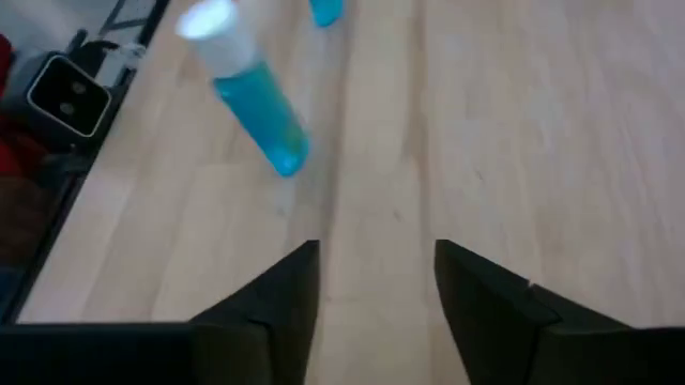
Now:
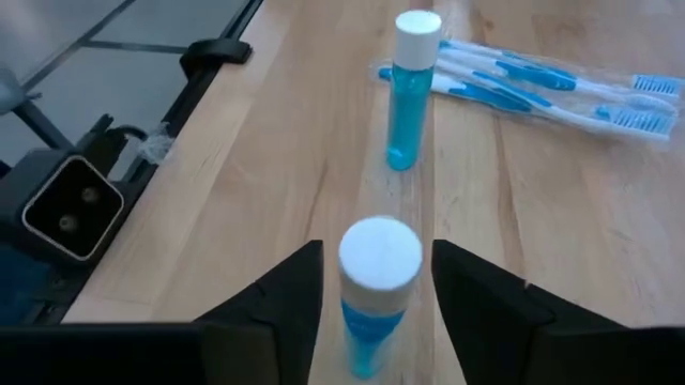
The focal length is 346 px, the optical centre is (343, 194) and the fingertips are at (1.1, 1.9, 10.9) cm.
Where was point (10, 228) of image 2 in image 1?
[19, 106]
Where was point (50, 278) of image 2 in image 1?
[73, 155]
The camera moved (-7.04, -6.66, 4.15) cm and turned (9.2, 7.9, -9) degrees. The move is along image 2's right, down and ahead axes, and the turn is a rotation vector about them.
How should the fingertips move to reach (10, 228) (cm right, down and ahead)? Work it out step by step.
In image 1: (19, 106)
Lens distortion: small
With the camera's turn undone = (19, 106) rotated by (-9.2, -7.9, 9) degrees = (-50, 96)
Parallax in y = 96 - 228 = -132 px
Pixels from centre = 96 - 194 = -98 px
Depth = (focal length * move down - pixels from centre * move ahead) / parallax = (346 * (-6.66) - (-98) * 4.15) / (-132) = (-2304.36 - (-406.7)) / (-132) = -1897.66 / (-132) = 14.4 cm
Right of the camera: about -14.1 cm
Down from the camera: about 1.4 cm
Offset = (right, down, depth) - fingertips = (-14.1, 1.4, 14.4) - (1.1, 1.9, 10.9) = (-15.2, -0.5, 3.5) cm
Would the fingertips close on that exact spot? no
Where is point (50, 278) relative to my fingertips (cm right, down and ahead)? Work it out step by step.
In image 1: (73, 155)
Lens distortion: small
With the camera's turn undone = (73, 155) rotated by (-9.2, -7.9, 9) degrees = (-1, 159)
Parallax in y = 159 - 278 = -119 px
Pixels from centre = 159 - 194 = -35 px
Depth = (focal length * move down - pixels from centre * move ahead) / parallax = (346 * (-6.66) - (-35) * 4.15) / (-119) = (-2304.36 - (-145.25)) / (-119) = -2159.11 / (-119) = 18.1 cm
Right of the camera: about -15.6 cm
Down from the camera: about 4.5 cm
Offset = (right, down, depth) - fingertips = (-15.6, 4.5, 18.1) - (1.1, 1.9, 10.9) = (-16.7, 2.6, 7.2) cm
Would the fingertips close on that exact spot? no
